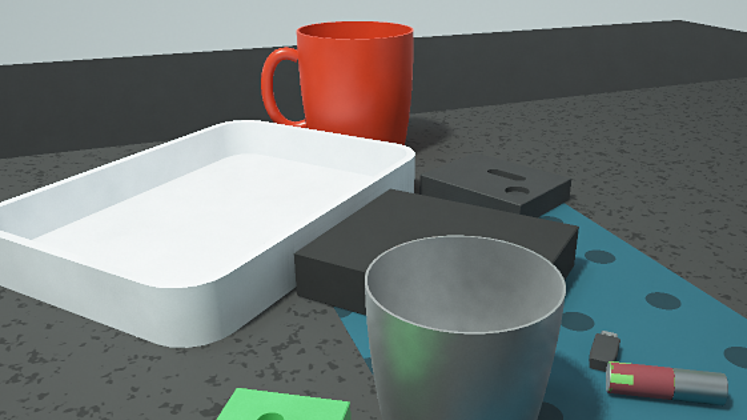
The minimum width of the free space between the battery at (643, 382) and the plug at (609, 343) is 5 mm.
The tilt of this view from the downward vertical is 67°.
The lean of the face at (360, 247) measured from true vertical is 90°.
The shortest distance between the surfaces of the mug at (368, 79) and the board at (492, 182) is 67 mm.
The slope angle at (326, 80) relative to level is 88°.
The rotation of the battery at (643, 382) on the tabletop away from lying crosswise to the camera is 12°.
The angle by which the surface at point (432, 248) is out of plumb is 1°.
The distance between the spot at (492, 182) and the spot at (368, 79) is 135 mm.
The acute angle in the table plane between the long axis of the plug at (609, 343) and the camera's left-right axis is 64°.
